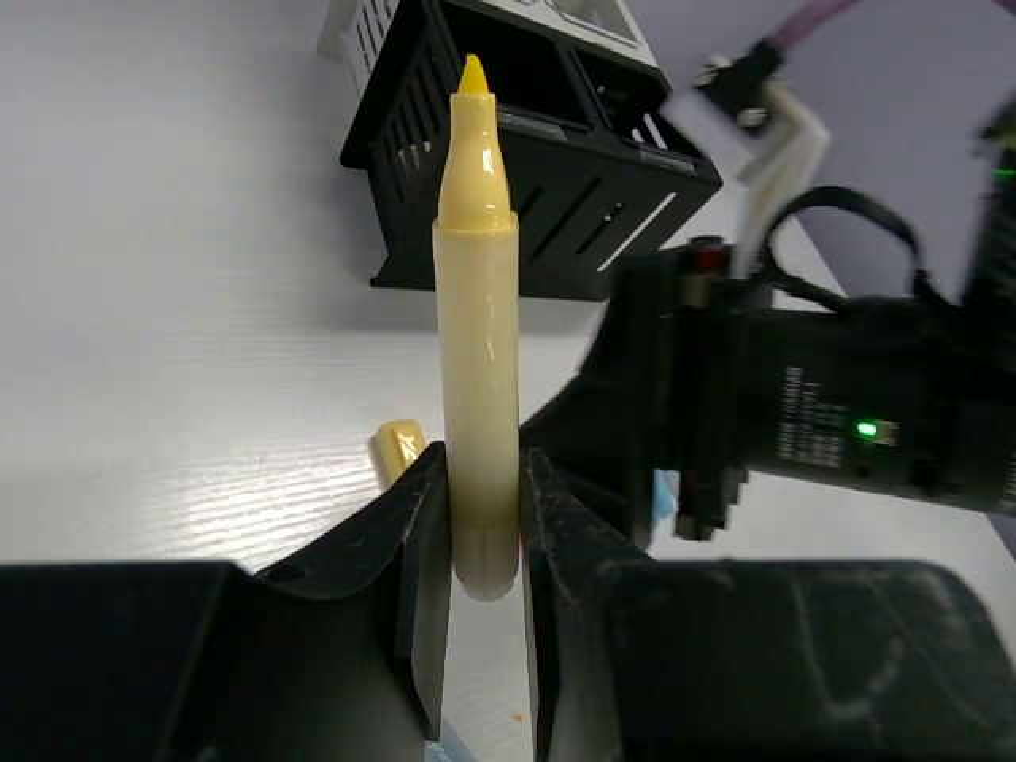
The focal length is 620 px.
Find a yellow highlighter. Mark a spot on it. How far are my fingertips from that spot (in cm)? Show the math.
Where the fingertips would meet: at (487, 457), depth ≈ 14.9 cm
Yellow highlighter: at (478, 223), depth ≈ 9.6 cm
Forward = object depth − fingertip depth = 9.6 − 14.9 = -5.3 cm
Right of the fingertips ≈ 0.1 cm
Down from the fingertips ≈ -4.2 cm
Straight-line distance = √(forward² + right² + down²) = √((-5.3)² + 0.1² + (-4.2)²) = 6.8 cm
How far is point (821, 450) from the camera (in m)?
0.181
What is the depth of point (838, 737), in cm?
2.9
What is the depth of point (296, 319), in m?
0.334
